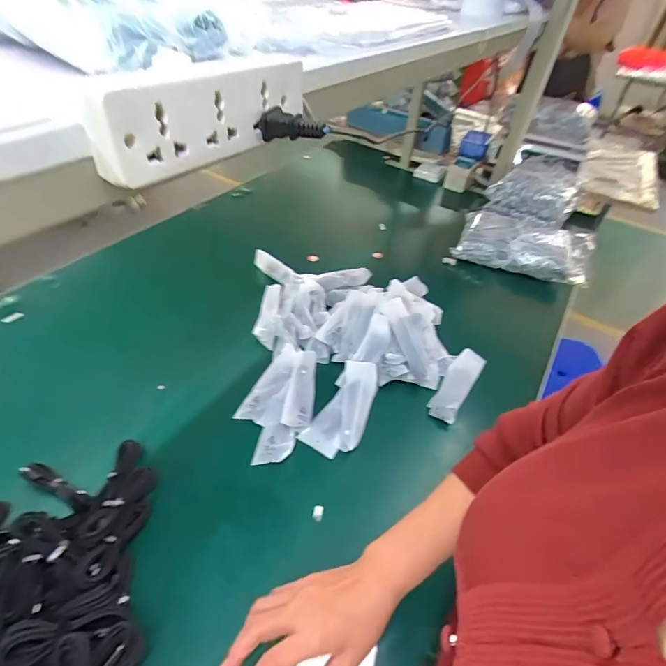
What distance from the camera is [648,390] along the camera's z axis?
0.748ft

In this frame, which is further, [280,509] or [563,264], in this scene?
[563,264]

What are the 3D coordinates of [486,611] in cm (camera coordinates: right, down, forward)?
(8.5, 15.4, 21.6)

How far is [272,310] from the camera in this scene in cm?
79.2

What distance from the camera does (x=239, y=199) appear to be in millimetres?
1186

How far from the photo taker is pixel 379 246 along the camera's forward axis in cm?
125.5

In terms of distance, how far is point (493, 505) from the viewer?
266mm

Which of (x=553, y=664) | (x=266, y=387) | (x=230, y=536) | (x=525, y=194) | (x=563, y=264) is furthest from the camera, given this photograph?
(x=525, y=194)

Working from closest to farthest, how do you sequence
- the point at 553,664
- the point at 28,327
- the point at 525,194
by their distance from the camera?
the point at 553,664
the point at 28,327
the point at 525,194

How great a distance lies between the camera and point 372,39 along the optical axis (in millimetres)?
449

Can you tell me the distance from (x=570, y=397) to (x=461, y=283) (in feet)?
2.648

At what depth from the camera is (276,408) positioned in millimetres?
647

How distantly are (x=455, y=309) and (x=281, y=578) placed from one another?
873mm

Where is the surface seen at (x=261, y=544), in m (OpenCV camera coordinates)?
(-0.100, 0.294, 0.544)

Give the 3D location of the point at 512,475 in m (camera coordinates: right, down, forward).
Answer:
(0.126, 0.100, 0.275)

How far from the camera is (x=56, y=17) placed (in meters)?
0.260

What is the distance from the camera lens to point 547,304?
1.095 meters

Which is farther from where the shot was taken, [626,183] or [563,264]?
[626,183]

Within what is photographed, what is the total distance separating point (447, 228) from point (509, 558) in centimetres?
121.8

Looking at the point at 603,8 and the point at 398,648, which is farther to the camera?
the point at 603,8

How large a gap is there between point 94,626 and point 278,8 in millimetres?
772

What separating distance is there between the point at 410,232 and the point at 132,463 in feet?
3.366

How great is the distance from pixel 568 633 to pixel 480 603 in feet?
0.178
